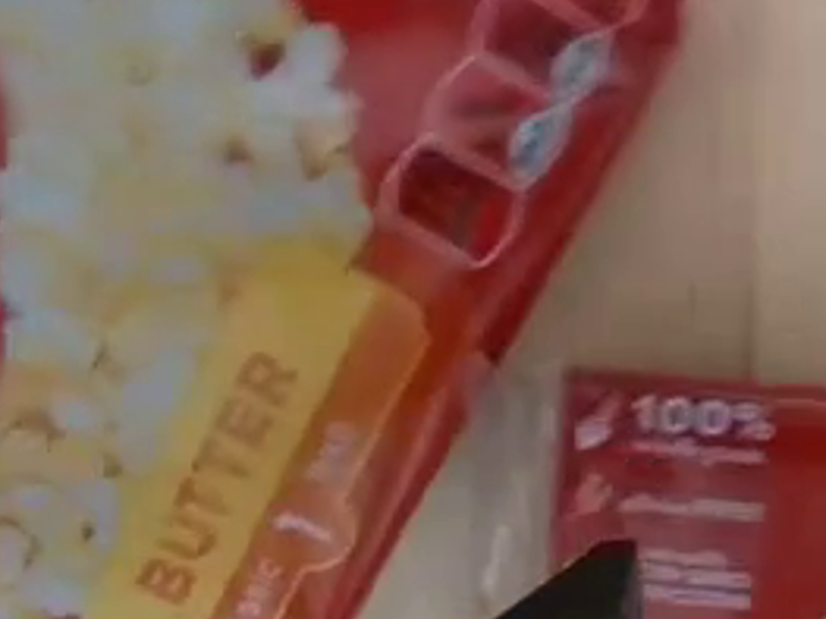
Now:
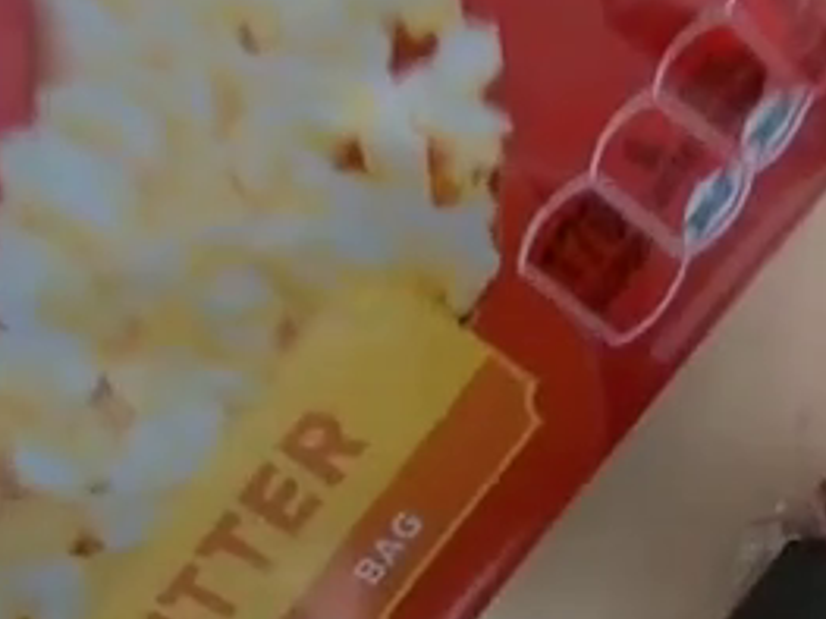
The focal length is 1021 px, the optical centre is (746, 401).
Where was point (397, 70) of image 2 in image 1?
[258, 77]
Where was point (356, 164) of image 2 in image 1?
[241, 158]
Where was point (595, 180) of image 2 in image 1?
[434, 137]
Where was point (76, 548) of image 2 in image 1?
[107, 472]
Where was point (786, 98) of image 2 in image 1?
[590, 38]
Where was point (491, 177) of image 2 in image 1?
[349, 149]
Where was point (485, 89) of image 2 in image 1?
[330, 78]
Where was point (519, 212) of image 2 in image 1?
[377, 173]
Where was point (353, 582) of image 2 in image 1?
[309, 480]
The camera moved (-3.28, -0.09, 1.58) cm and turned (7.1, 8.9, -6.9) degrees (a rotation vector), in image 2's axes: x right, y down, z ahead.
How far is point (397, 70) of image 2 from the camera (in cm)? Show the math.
Match in image 1: (258, 77)
Lens distortion: small
Without the rotation = (258, 77) rotated by (-7.1, -8.9, 6.9) degrees = (108, 121)
Shift in x = 108 - 397 = -289 px
Pixels from centre = 108 - 746 = -638 px
Depth = (focal length * move right - pixels from centre * move ahead) / shift = (1021 * (-3.28) - (-638) * 1.58) / (-289) = (-3348.88 - (-1008.04)) / (-289) = -2340.84 / (-289) = 8.1 cm
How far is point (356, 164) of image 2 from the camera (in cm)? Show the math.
Match in image 1: (241, 158)
Lens distortion: small
Without the rotation = (241, 158) rotated by (-7.1, -8.9, 6.9) degrees = (72, 200)
Shift in x = 72 - 356 = -284 px
Pixels from centre = 72 - 746 = -674 px
Depth = (focal length * move right - pixels from centre * move ahead) / shift = (1021 * (-3.28) - (-674) * 1.58) / (-284) = (-3348.88 - (-1064.92)) / (-284) = -2283.96 / (-284) = 8.0 cm
